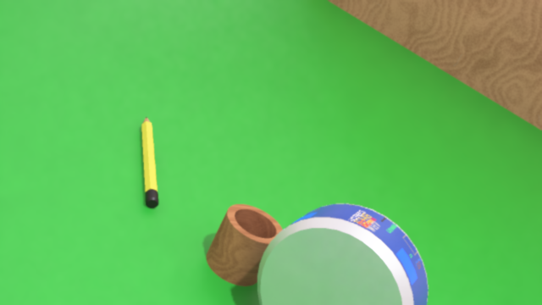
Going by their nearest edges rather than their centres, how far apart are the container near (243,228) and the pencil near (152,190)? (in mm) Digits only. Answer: 42
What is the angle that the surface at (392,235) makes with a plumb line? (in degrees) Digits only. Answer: 78
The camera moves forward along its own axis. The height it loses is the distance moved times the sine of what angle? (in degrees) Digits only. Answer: 24
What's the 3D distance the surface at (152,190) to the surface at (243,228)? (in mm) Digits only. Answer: 62
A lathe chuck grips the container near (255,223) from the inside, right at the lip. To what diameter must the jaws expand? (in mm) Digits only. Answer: 26
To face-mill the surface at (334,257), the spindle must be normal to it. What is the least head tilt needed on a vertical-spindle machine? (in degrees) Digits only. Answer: 90
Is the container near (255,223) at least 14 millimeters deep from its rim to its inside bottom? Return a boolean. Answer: True
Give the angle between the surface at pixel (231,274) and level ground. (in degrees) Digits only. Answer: 88
